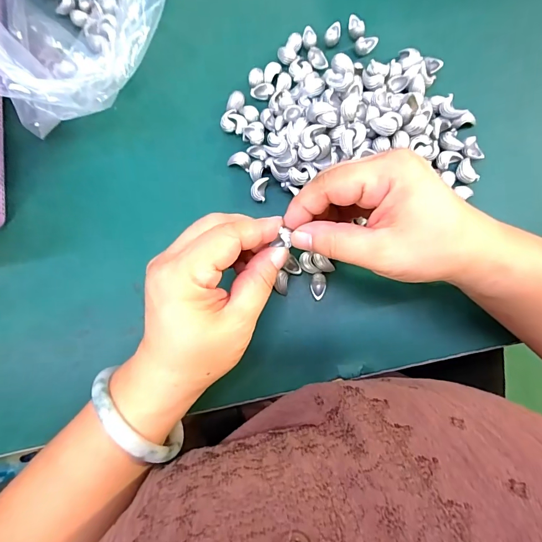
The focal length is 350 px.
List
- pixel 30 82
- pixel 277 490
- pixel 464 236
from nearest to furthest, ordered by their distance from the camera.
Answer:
pixel 277 490 → pixel 464 236 → pixel 30 82

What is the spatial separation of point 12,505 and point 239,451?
0.437 feet

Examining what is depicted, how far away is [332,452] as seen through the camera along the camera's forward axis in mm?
169

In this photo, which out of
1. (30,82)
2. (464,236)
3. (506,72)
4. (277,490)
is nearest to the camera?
(277,490)

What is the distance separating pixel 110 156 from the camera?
0.31 metres

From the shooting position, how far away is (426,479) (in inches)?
5.79

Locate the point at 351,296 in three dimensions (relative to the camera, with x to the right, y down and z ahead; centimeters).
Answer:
(6.3, 2.0, 27.7)

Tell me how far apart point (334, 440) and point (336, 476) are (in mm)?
18

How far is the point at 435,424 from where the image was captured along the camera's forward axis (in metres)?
0.17

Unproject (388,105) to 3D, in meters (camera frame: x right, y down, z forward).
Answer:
(0.088, -0.124, 0.263)

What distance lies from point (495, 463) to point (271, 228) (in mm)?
153

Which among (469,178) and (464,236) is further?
(469,178)

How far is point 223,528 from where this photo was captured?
0.498 ft

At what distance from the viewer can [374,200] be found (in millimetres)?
188

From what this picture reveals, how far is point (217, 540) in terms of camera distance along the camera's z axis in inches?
5.80

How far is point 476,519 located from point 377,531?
3.8 cm

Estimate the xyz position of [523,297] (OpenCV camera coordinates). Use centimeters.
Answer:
(14.1, 1.5, 19.7)

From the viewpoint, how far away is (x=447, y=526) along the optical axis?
0.438ft

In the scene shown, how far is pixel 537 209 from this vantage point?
27.9 cm

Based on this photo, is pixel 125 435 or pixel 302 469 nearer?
pixel 302 469

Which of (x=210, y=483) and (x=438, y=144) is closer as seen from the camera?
(x=210, y=483)

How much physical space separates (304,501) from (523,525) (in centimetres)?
8.3
